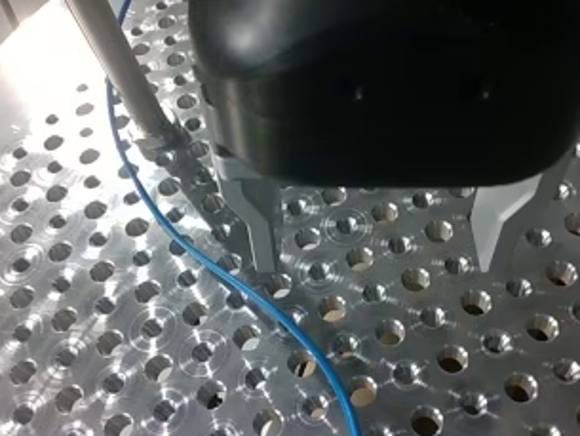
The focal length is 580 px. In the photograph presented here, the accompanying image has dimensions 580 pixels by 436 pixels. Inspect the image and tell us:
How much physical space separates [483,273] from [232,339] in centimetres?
8.3

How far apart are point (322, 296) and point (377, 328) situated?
0.021 meters

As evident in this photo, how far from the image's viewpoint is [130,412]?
0.178 meters

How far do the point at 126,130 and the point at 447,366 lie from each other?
0.530 ft

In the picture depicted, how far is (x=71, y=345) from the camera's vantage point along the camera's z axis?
7.67 inches

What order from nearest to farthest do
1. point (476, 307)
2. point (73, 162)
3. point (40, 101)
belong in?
point (476, 307) < point (73, 162) < point (40, 101)

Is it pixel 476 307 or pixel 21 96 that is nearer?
pixel 476 307

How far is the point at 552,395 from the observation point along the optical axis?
0.156 metres

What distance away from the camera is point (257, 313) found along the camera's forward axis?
0.189 m

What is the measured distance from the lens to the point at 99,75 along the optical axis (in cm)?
27.1

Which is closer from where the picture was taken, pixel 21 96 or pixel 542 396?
pixel 542 396

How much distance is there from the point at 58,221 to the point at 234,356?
0.305 ft

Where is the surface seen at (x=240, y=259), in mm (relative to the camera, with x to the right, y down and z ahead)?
(-17, 15, 201)

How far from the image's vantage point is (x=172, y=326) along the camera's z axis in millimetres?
192

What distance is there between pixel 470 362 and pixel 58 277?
14.4 cm

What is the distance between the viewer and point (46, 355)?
0.194 metres

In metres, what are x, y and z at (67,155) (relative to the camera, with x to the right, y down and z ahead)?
(-0.090, -0.025, 0.246)

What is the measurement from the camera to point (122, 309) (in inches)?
7.83

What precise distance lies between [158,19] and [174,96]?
2.15 inches

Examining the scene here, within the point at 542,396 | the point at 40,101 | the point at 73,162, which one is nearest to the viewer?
the point at 542,396

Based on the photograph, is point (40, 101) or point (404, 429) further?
point (40, 101)

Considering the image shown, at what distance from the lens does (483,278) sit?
179mm

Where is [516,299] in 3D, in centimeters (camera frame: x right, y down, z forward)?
(7.0, 2.5, 17.3)
